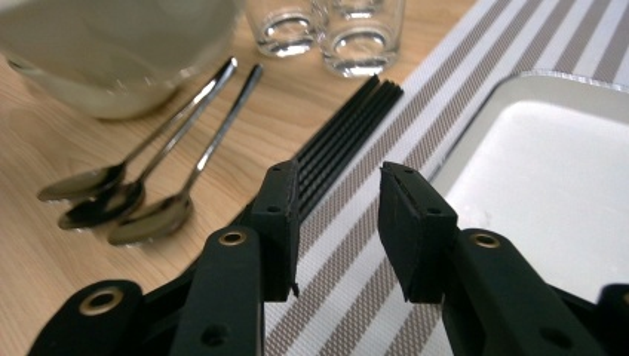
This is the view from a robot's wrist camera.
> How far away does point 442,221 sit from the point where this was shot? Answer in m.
approximately 0.071m
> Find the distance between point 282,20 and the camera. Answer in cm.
approximately 29.8cm
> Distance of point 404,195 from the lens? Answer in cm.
approximately 8.5cm
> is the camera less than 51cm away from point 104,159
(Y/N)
Y
